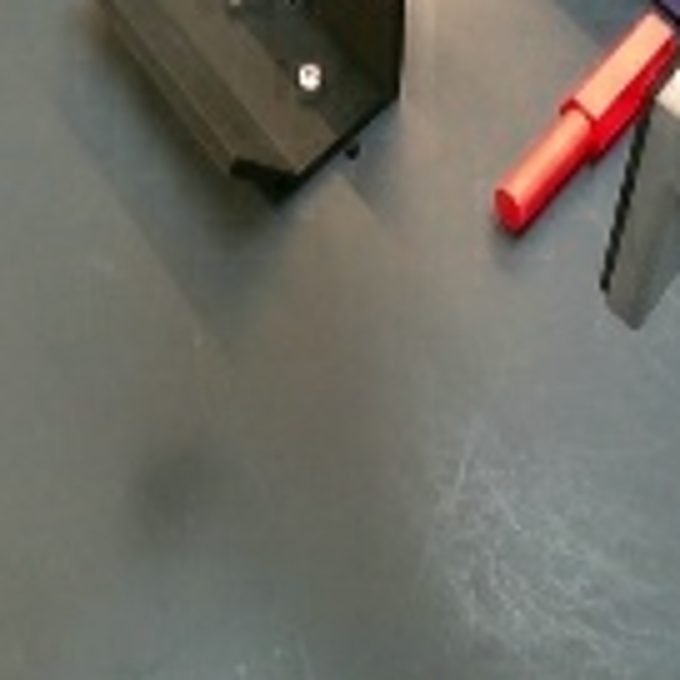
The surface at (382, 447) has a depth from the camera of 10.9 in.
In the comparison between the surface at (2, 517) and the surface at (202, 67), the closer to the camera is the surface at (2, 517).
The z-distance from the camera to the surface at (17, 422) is 11.3 in.
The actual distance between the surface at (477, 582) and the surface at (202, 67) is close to 7.4 in.
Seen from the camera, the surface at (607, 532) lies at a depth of 10.4 in.
